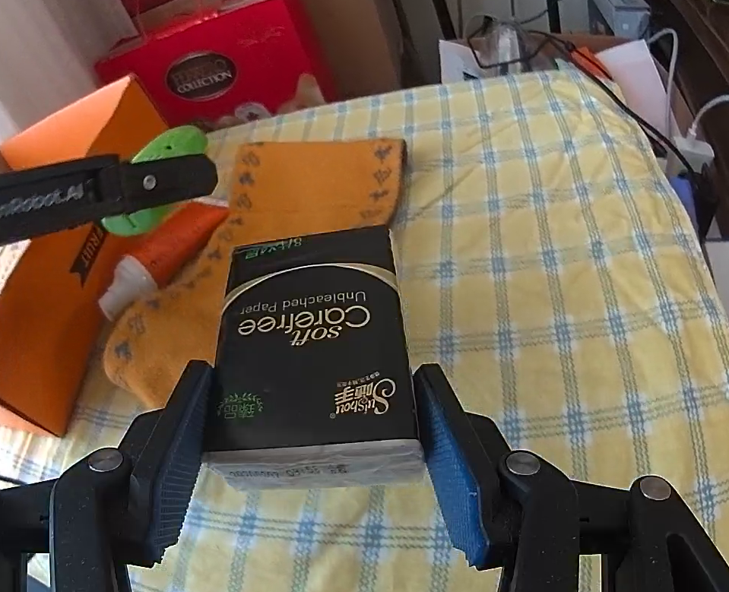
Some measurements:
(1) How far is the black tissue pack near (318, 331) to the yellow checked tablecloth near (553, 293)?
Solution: 159 millimetres.
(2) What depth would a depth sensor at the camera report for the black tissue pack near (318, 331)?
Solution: 118 millimetres.
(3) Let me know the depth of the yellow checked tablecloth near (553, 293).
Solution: 231 millimetres.
